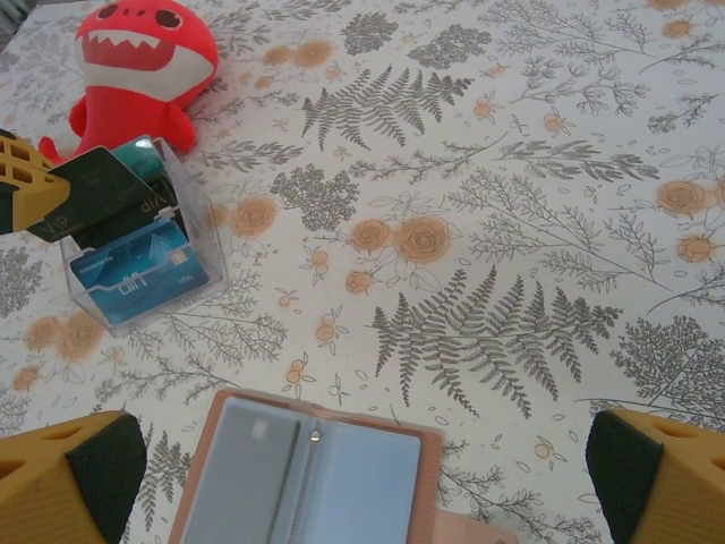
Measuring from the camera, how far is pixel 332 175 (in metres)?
0.379

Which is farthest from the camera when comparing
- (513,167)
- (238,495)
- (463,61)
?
(463,61)

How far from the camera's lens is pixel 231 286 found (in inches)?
13.98

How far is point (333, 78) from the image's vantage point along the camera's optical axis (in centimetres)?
43.1

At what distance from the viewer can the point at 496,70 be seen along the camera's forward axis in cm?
38.6

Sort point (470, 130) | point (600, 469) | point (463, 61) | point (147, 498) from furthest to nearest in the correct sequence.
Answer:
point (463, 61)
point (470, 130)
point (147, 498)
point (600, 469)

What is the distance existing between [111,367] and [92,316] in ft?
0.140

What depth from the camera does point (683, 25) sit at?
1.180ft

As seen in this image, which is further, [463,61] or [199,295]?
[463,61]

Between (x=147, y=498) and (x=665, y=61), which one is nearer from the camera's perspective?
(x=147, y=498)

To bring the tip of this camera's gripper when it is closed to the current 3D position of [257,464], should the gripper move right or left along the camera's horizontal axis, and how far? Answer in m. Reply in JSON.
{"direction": "left", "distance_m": 0.067}

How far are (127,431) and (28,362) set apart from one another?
36.9 cm

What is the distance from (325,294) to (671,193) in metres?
0.250

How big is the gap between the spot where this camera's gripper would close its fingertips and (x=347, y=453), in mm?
196

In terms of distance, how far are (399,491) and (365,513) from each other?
0.023 m

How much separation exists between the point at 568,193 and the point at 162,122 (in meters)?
0.360

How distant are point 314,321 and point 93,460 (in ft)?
0.807

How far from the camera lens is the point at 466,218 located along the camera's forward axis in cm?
33.1

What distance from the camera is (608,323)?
27.5 cm

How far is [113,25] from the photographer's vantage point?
39.3cm

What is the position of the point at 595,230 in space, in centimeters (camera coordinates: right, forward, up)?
(15.8, 30.4, 2.8)

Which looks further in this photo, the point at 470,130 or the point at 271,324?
the point at 470,130

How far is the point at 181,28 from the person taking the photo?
0.406 meters

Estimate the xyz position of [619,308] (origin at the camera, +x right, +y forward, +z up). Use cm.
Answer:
(16.0, 27.8, -2.4)

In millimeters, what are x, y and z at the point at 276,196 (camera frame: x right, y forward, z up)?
(-75, 384, 64)

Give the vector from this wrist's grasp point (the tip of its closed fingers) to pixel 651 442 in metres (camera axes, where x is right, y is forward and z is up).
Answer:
(0.048, -0.019, 0.005)

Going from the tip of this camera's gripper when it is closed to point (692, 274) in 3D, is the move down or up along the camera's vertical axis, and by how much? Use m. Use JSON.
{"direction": "up", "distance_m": 0.032}
